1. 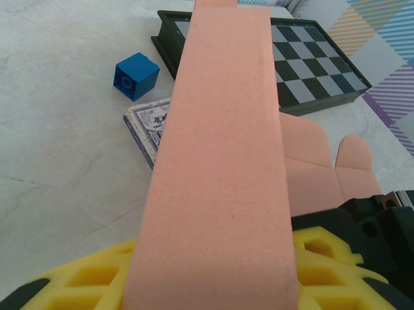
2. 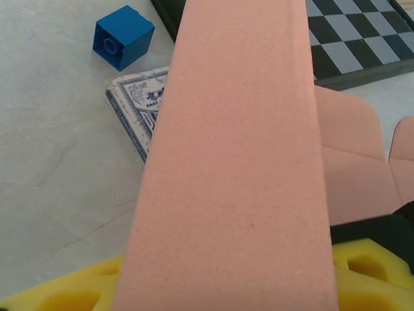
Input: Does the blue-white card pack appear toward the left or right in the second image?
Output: left
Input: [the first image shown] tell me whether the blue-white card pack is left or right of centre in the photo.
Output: left
